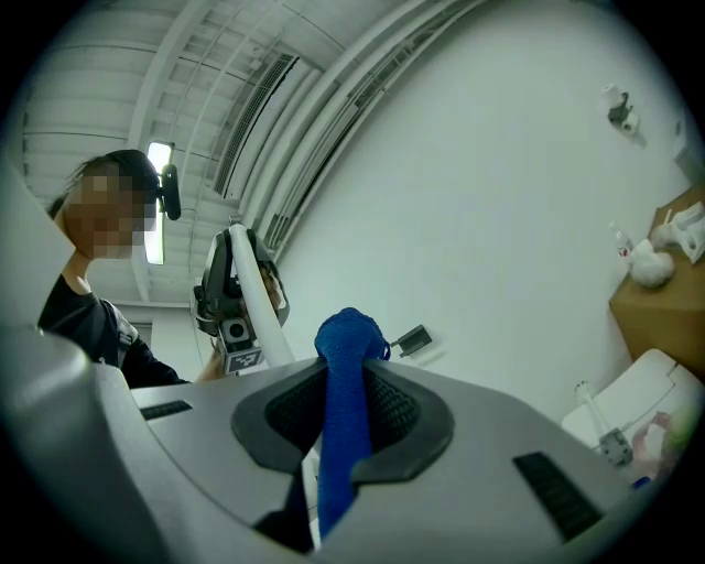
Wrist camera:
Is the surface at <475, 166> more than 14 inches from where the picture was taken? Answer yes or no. Yes.
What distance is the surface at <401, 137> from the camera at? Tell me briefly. The camera is 36.4 inches from the surface at <401, 137>.
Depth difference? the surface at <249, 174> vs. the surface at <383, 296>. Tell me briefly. About 9.4 inches.
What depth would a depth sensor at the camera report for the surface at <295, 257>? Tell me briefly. The surface at <295, 257> sits about 66.2 inches away.
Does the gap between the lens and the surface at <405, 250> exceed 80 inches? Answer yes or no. No.
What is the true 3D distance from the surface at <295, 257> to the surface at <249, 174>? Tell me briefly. 35.7 inches or so.
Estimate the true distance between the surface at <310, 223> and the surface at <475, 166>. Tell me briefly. Estimated: 54.3 inches.
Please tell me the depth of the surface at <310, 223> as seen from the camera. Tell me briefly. Close to 61.2 inches.
